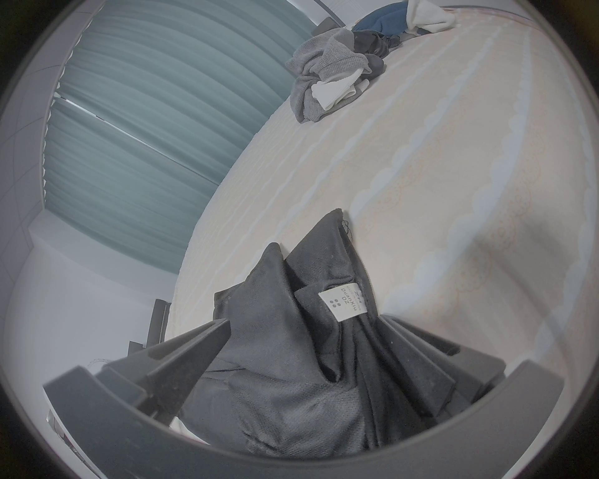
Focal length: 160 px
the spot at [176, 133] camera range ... 1.022 metres
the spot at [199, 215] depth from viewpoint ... 1.615 metres
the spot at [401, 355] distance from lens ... 0.061 metres
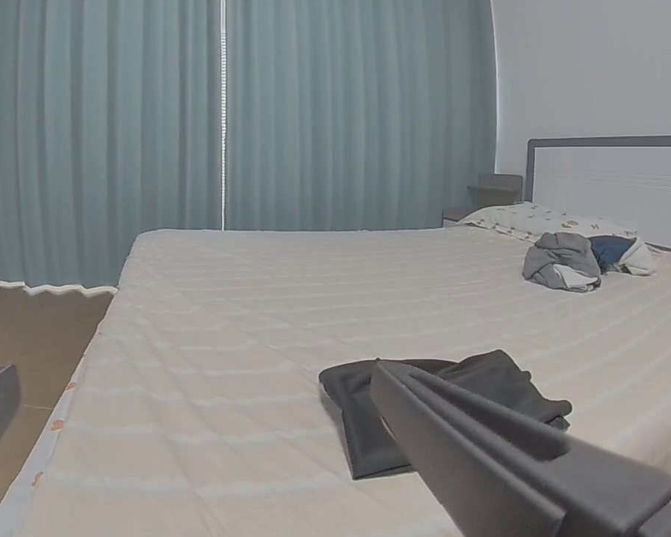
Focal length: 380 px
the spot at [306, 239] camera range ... 1.591 metres
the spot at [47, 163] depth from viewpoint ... 1.512 metres
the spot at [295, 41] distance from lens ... 1.791 metres
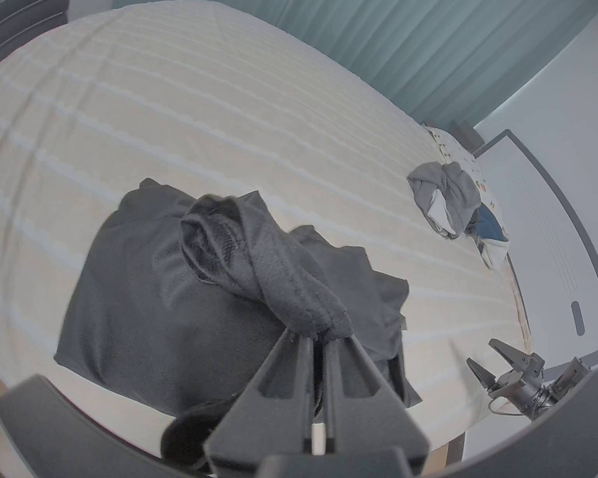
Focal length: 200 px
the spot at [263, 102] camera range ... 0.346 metres
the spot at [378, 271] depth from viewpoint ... 0.280 metres
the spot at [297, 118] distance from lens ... 0.375 metres
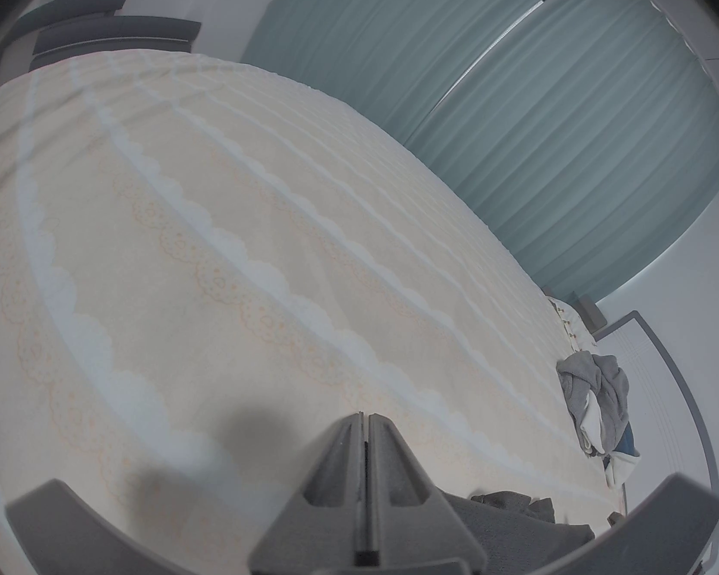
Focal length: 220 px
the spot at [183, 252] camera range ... 0.088 metres
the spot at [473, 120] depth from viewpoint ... 1.030 metres
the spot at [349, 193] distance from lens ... 0.222 metres
